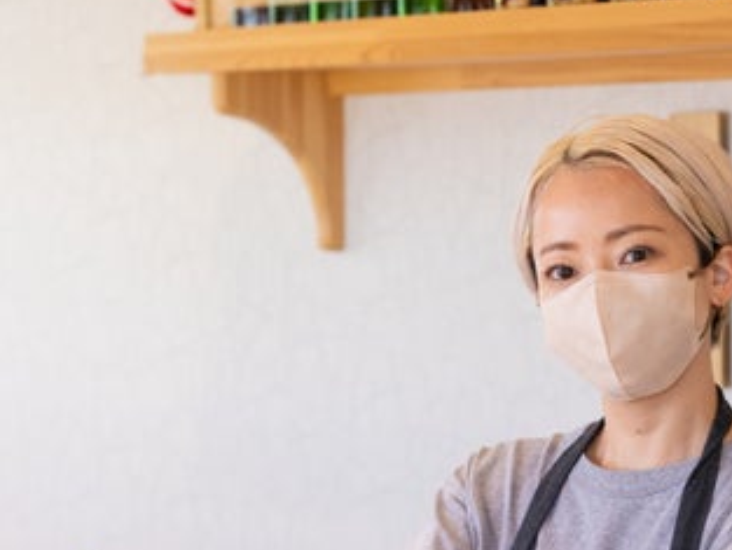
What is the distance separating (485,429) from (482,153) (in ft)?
1.54

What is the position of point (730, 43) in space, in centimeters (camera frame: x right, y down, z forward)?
(51, -32, 319)

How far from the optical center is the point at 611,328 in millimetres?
2356

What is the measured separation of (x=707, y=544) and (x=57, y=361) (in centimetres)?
246

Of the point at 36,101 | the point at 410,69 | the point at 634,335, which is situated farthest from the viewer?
the point at 36,101

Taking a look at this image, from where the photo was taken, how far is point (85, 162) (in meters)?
4.52

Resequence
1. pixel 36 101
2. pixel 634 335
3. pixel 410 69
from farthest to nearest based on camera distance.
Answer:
pixel 36 101 → pixel 410 69 → pixel 634 335

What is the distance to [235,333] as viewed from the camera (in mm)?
4284

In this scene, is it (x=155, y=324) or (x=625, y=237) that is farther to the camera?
(x=155, y=324)

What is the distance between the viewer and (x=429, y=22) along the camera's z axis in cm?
347

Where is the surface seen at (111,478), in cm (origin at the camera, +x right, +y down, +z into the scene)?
(-50, 40, 451)

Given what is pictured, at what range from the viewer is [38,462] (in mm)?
4646

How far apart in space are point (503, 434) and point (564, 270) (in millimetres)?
1481

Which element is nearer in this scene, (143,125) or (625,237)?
(625,237)

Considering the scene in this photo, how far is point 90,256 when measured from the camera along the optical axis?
452 cm

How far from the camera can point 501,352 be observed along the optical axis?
3876 mm

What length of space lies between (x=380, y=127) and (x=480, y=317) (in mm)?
385

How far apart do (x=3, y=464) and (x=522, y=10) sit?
184 centimetres

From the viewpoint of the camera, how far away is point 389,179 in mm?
4020

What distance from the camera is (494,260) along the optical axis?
388 cm

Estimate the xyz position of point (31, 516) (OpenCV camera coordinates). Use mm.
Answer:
(-679, 489, 4661)

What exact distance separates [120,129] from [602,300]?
225cm

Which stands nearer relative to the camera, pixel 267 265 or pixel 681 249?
pixel 681 249
